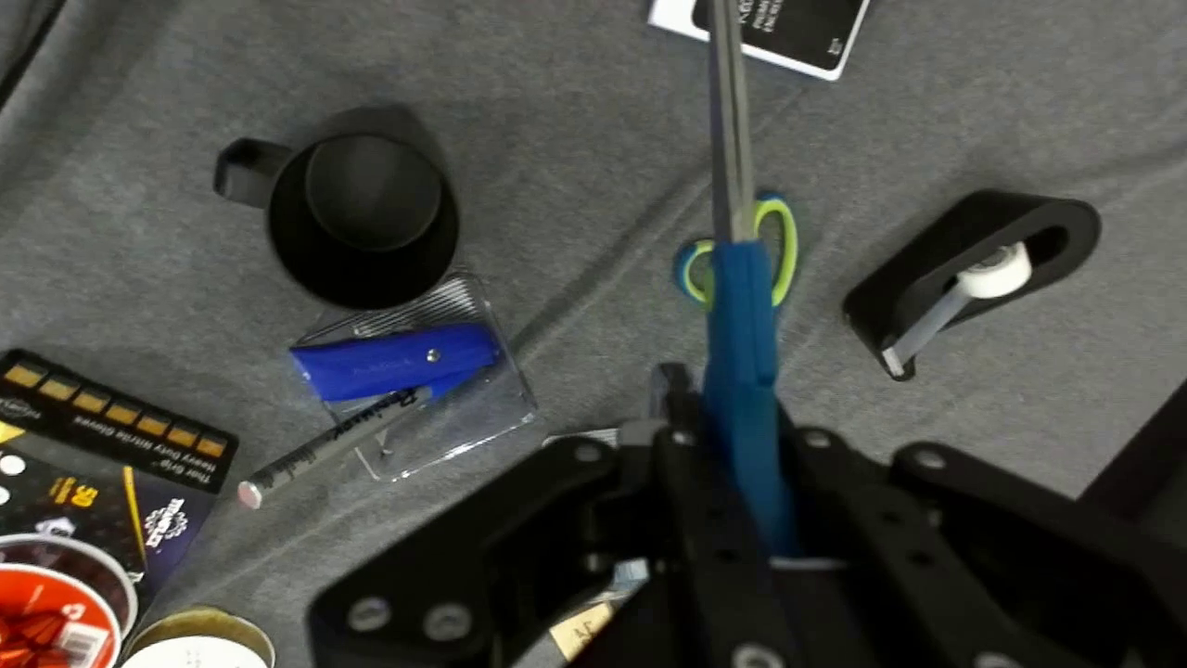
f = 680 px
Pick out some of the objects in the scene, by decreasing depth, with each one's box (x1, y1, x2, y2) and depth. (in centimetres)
1. clear plastic tray: [296, 270, 537, 482], 46.7 cm
2. black tape dispenser: [844, 190, 1101, 380], 44.5 cm
3. green and blue scissors: [674, 194, 798, 308], 43.8 cm
4. black mug: [214, 107, 459, 310], 36.9 cm
5. gray marker: [238, 386, 434, 509], 35.5 cm

